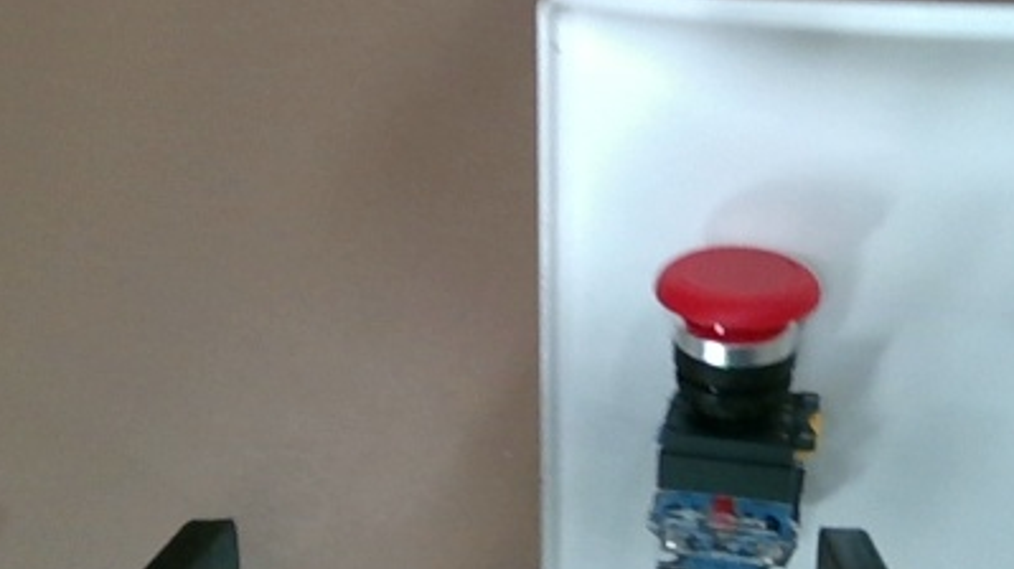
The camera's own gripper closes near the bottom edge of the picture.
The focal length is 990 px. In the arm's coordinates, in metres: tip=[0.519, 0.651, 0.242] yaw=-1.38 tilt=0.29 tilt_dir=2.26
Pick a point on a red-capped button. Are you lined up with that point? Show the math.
Red-capped button: pixel (738, 293)
Going straight down, the gripper lands at: (654, 326)
Gap right in the image ≈ 0.024 m
Gap up in the image ≈ 0.020 m
Image right, in the arm's axes = (cos(yaw), sin(yaw)) = (cos(-1.38), sin(-1.38)) = (0.190, -0.982)
Image up, in the arm's axes = (-sin(yaw), cos(yaw)) = (0.982, 0.190)
Move = gap right × image right + gap up × image up = 0.024 × (0.190, -0.982) + 0.020 × (0.982, 0.190) = (0.024, -0.020) m
Goal = tip + move = (0.519, 0.651) + (0.024, -0.020) = (0.543, 0.631) m
Length of the move = √(0.024² + (-0.020)²) = 0.031 m
Lined up (within 0.02 m)? 0.031 ≥ 0.02, so no
